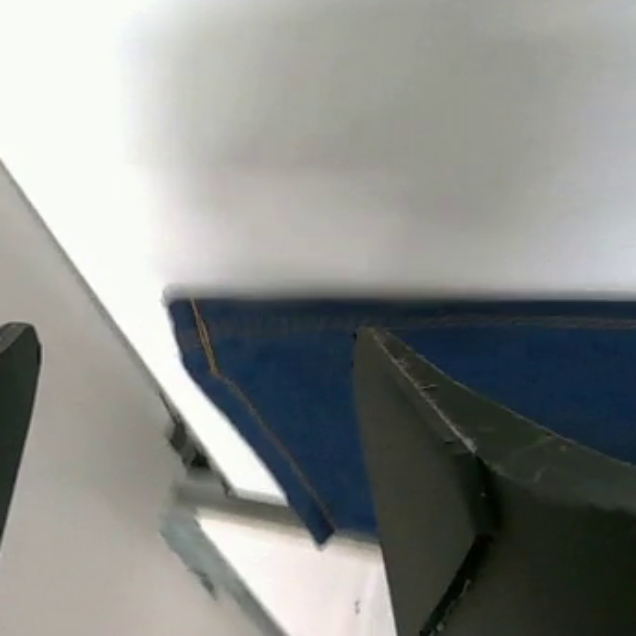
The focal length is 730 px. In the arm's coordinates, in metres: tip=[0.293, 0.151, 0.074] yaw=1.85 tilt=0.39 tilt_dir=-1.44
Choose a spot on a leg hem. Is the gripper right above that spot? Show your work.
Leg hem: at (342, 422)
Spot straight below the gripper: (294, 148)
Error right in the image ≈ 0.028 m
Error up in the image ≈ -0.126 m
Image right, in the arm's axes = (cos(yaw), sin(yaw)) = (cos(1.85), sin(1.85)) = (-0.276, 0.961)
Image up, in the arm's axes = (-sin(yaw), cos(yaw)) = (-0.961, -0.276)
Move = error right × image right + error up × image up = 0.028 × (-0.276, 0.961) + (-0.126) × (-0.961, -0.276) = (0.113, 0.062) m
Target = tip + move = (0.293, 0.151) + (0.113, 0.062) = (0.406, 0.213) m
Distance to move = √(0.113² + 0.062²) = 0.129 m
Lined up (within 0.02 m)? 0.129 ≥ 0.02, so no
